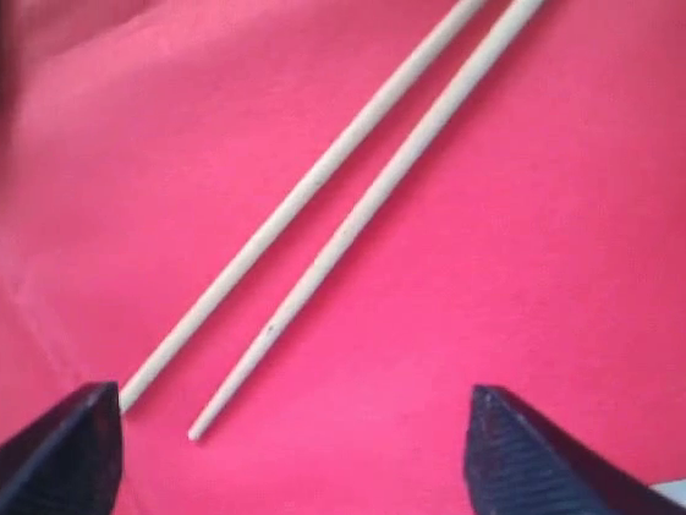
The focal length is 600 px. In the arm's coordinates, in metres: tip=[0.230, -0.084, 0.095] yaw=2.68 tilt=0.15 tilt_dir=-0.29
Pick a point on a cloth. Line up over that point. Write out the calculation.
Cloth: pixel (152, 127)
Spot straight below the gripper: (340, 249)
Offset right in the picture ≈ -0.069 m
Offset up in the picture ≈ 0.039 m
Picture right, in the arm's axes = (cos(yaw), sin(yaw)) = (cos(2.68), sin(2.68)) = (-0.895, 0.445)
Picture up, in the arm's axes = (-sin(yaw), cos(yaw)) = (-0.445, -0.895)
Move = offset right * picture right + offset up * picture up = -0.069 * (-0.895, 0.445) + 0.039 * (-0.445, -0.895) = (0.044, -0.066) m
Goal = tip + move = (0.230, -0.084) + (0.044, -0.066) = (0.274, -0.150) m
Distance to move = sqrt(0.044^2 + (-0.066)^2) = 0.079 m
Already lined up (within 0.02 m)? 0.079 >= 0.02, so no
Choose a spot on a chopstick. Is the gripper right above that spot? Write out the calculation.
Chopstick: pixel (410, 155)
Spot straight below the gripper: (340, 249)
Offset right in the picture ≈ 0.021 m
Offset up in the picture ≈ 0.034 m
Picture right, in the arm's axes = (cos(yaw), sin(yaw)) = (cos(2.68), sin(2.68)) = (-0.895, 0.445)
Picture up, in the arm's axes = (-sin(yaw), cos(yaw)) = (-0.445, -0.895)
Move = offset right * picture right + offset up * picture up = 0.021 * (-0.895, 0.445) + 0.034 * (-0.445, -0.895) = (-0.034, -0.021) m
Goal = tip + move = (0.230, -0.084) + (-0.034, -0.021) = (0.196, -0.105) m
Distance to move = sqrt((-0.034)^2 + (-0.021)^2) = 0.040 m
Lined up (within 0.02 m)? 0.040 >= 0.02, so no
